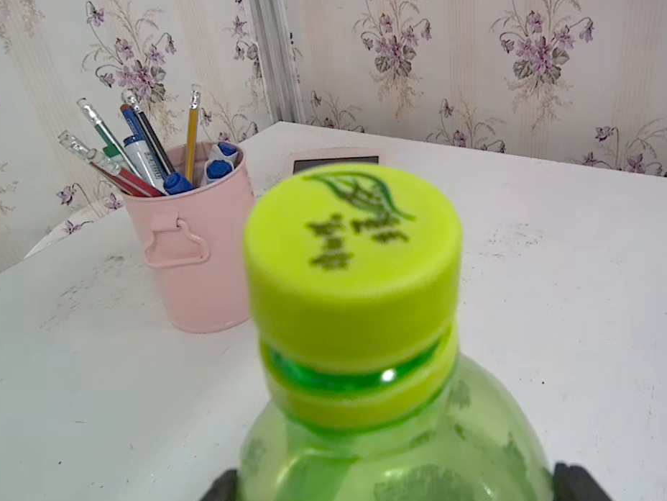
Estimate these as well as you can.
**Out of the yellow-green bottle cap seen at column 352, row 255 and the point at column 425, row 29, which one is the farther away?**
The point at column 425, row 29.

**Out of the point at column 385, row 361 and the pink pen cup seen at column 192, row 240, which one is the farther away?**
The pink pen cup seen at column 192, row 240.

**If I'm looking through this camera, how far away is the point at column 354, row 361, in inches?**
2.6 in.

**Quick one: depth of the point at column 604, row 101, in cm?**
54.5 cm.

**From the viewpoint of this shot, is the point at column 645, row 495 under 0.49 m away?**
Yep.

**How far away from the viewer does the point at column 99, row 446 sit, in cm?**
33.9 cm.

